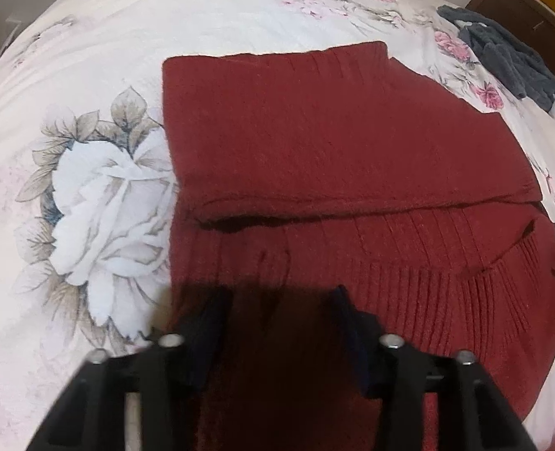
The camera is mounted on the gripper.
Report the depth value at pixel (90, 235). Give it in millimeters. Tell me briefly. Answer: Estimated at 120 mm.
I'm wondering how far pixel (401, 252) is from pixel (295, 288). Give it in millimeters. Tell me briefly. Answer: roughly 77 mm
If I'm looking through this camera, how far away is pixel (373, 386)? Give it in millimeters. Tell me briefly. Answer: 61 mm, roughly.
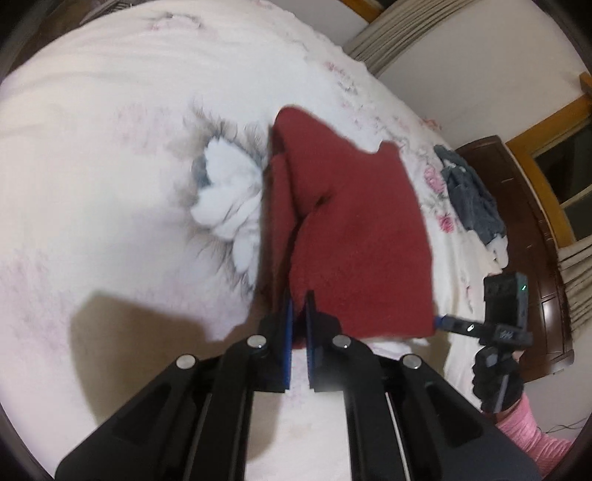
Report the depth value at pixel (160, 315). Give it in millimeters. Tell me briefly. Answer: Estimated at 111 mm.
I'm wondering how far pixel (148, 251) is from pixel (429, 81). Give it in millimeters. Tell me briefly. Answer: roughly 2142 mm
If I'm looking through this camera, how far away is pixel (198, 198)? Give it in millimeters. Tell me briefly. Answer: 162 mm, roughly.
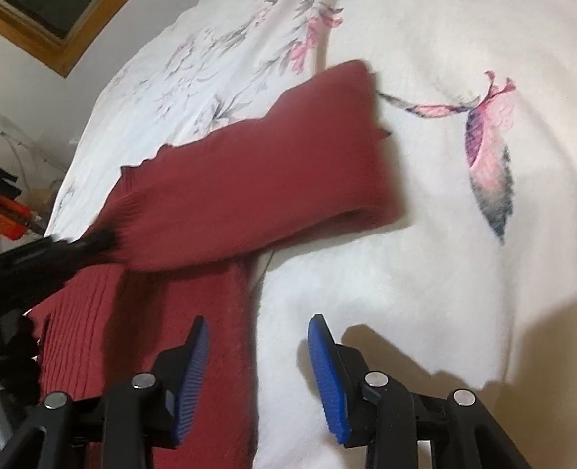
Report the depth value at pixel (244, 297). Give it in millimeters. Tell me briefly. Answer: Estimated at 194 mm.
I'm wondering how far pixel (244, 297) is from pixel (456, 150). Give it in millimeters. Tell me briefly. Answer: roughly 161 mm
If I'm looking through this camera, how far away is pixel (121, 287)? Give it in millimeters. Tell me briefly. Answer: 297 mm, roughly.
